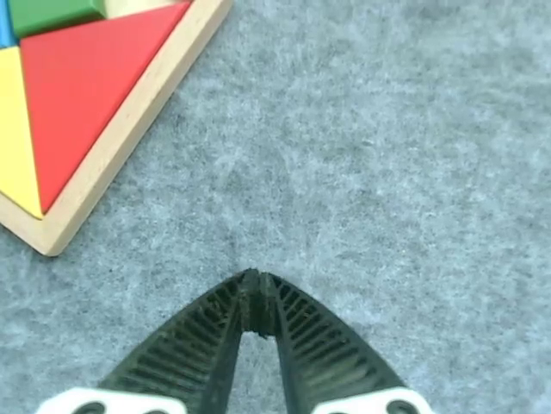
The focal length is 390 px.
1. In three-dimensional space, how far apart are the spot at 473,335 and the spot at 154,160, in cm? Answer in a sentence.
My estimate is 13.3 cm.
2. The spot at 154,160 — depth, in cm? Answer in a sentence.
I'd say 15.1 cm.
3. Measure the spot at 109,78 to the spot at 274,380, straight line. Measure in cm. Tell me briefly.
About 12.6 cm apart.
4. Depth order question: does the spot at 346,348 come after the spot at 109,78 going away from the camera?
nope
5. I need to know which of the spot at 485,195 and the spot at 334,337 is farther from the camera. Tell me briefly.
Probably the spot at 485,195.
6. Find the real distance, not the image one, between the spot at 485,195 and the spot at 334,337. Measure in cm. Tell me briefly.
Straight line: 8.3 cm.
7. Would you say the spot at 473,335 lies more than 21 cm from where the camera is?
nope
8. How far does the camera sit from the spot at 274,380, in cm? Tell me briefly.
About 14.0 cm.
